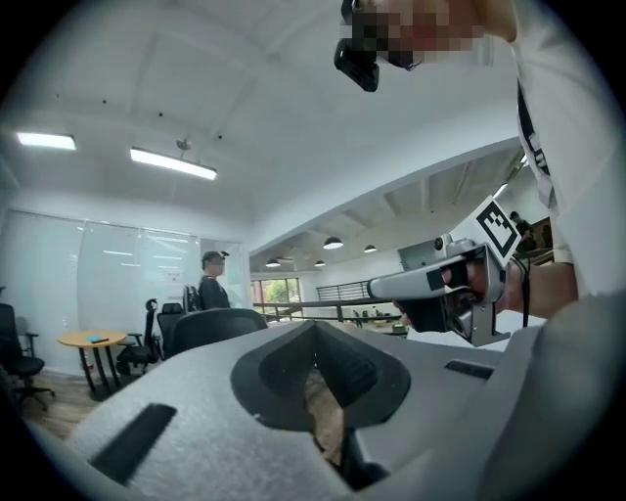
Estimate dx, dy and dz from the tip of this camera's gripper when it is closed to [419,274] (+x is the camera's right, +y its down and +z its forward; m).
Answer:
(0.099, -0.026, 0.022)

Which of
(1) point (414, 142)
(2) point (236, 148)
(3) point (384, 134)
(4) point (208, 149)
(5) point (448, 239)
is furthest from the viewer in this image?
(2) point (236, 148)

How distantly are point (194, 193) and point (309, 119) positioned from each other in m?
2.76

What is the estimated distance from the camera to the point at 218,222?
2.92 metres

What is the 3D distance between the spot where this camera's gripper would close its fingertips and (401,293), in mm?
89

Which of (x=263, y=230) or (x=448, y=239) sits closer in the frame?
(x=448, y=239)

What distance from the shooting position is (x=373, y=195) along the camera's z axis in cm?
169.4

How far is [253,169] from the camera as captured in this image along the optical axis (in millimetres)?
2735

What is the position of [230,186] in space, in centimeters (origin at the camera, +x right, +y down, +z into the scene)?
(-203.3, -149.0, 313.5)

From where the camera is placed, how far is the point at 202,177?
8.473 feet

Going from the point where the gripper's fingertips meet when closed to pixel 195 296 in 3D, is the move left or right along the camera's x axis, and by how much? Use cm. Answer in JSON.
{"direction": "left", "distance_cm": 102.2}

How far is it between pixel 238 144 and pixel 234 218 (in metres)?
1.64

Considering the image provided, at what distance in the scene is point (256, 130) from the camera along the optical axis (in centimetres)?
213.9

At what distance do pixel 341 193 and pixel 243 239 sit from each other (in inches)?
100.64

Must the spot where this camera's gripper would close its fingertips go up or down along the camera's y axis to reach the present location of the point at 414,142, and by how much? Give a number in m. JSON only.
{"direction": "up", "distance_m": 1.255}

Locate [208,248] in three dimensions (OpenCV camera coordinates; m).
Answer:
(-2.187, -0.001, 2.678)

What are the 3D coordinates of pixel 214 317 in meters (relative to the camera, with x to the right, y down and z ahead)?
(-0.331, 0.230, 0.408)

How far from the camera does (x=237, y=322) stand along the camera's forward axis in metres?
0.43

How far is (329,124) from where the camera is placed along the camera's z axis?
2.12m

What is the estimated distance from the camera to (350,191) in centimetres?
178.0

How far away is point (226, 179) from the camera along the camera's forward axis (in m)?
2.89

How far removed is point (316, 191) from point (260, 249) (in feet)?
6.08

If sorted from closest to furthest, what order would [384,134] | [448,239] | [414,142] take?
[448,239] → [414,142] → [384,134]

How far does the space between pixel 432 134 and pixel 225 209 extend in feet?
12.88

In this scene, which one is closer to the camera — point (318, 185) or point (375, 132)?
point (375, 132)

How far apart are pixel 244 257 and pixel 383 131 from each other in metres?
3.51

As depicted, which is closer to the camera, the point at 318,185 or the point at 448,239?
the point at 448,239
